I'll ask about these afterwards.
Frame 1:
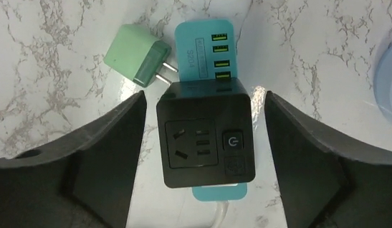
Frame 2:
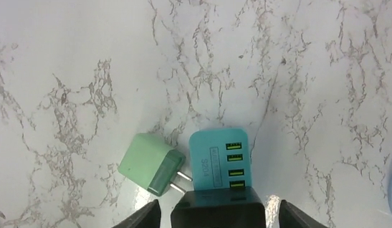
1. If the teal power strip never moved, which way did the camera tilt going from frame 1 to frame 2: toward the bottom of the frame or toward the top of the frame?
toward the top of the frame
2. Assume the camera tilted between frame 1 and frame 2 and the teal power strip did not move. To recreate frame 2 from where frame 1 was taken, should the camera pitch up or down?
up
